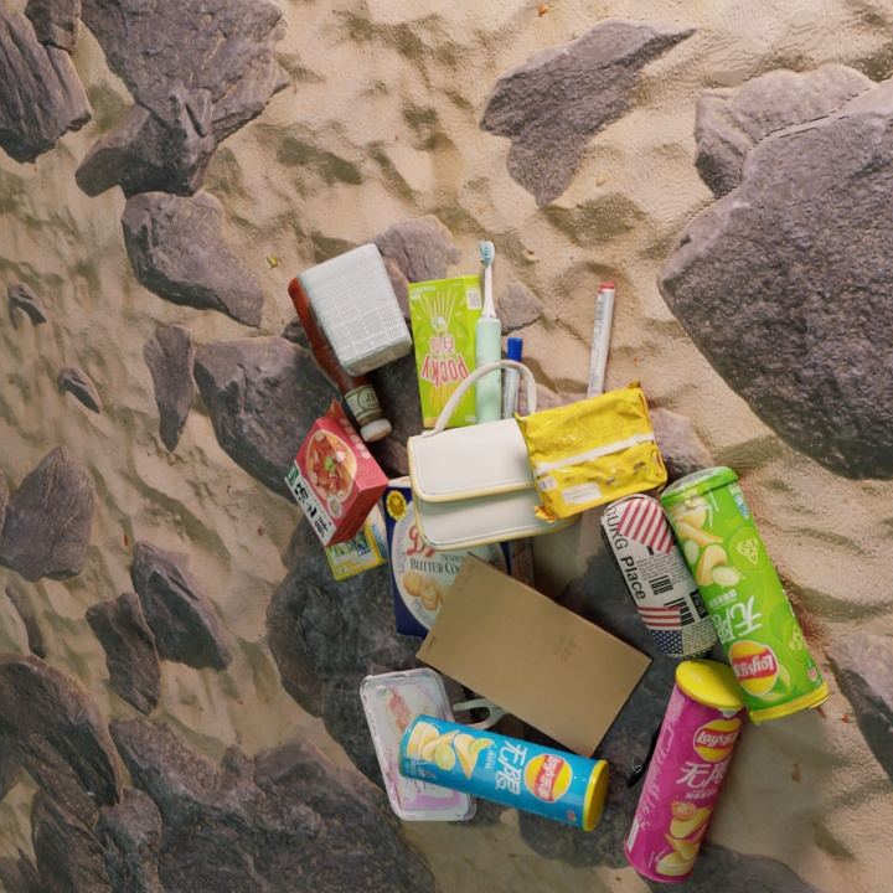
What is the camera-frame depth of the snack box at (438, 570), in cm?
123.5
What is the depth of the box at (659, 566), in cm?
104.7
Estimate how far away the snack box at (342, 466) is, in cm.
129.0
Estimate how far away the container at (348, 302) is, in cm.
122.1
